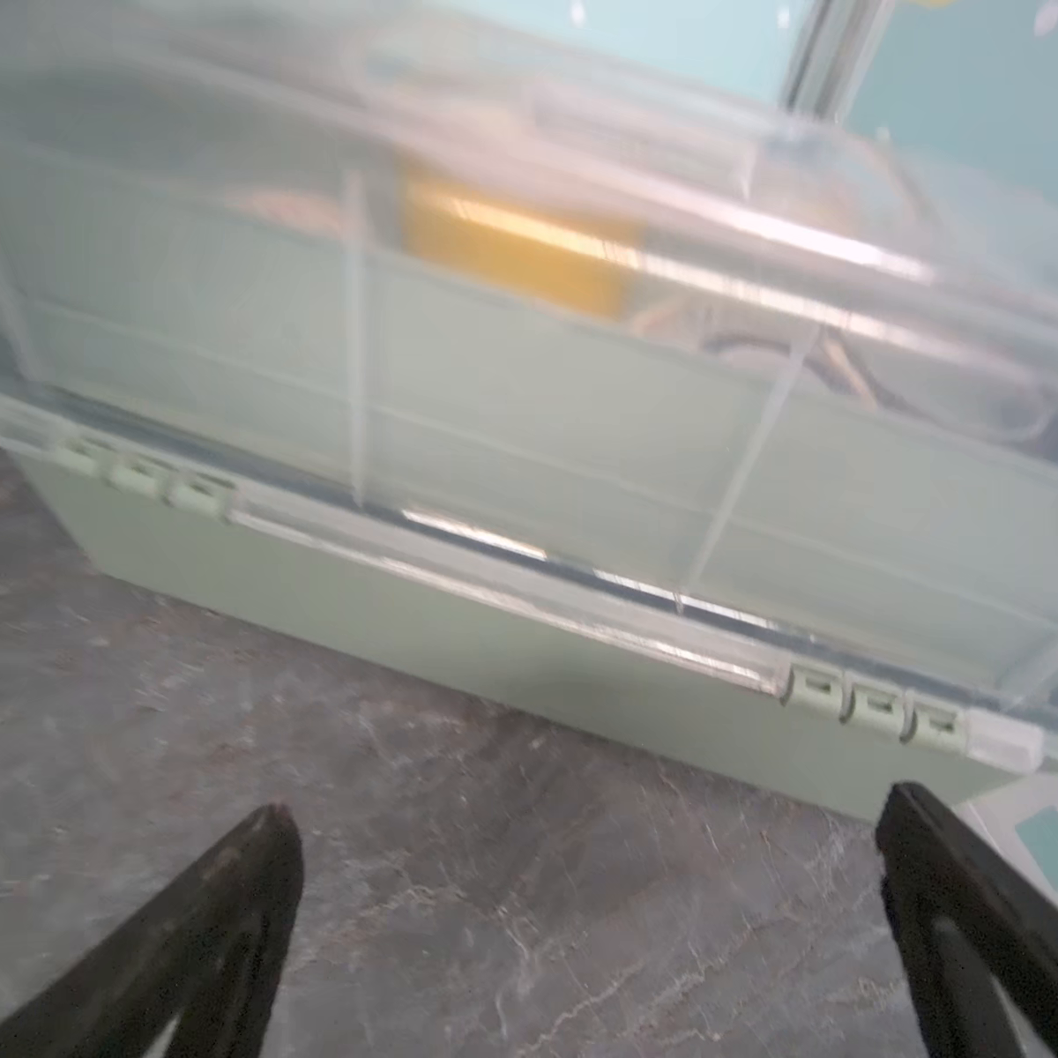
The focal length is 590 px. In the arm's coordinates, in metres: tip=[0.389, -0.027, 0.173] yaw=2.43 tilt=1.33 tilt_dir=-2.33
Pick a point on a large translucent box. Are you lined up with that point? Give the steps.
Large translucent box: at (569, 368)
Spot straight below the gripper: (490, 1054)
Gap right in the image: about -0.008 m (as if seen from straight overhead; perspective puts the point's pixel right of the landing spot)
Gap up in the image: about 0.109 m
Image right, in the arm's axes = (cos(yaw), sin(yaw)) = (cos(2.43), sin(2.43)) = (-0.757, 0.653)
Image up, in the arm's axes = (-sin(yaw), cos(yaw)) = (-0.653, -0.757)
Move = gap right * image right + gap up * image up = -0.008 * (-0.757, 0.653) + 0.109 * (-0.653, -0.757) = (-0.065, -0.088) m
Target = tip + move = (0.389, -0.027) + (-0.065, -0.088) = (0.324, -0.115) m
Distance to move = sqrt((-0.065)^2 + (-0.088)^2) = 0.109 m
Lined up (within 0.02 m)? 0.109 >= 0.02, so no
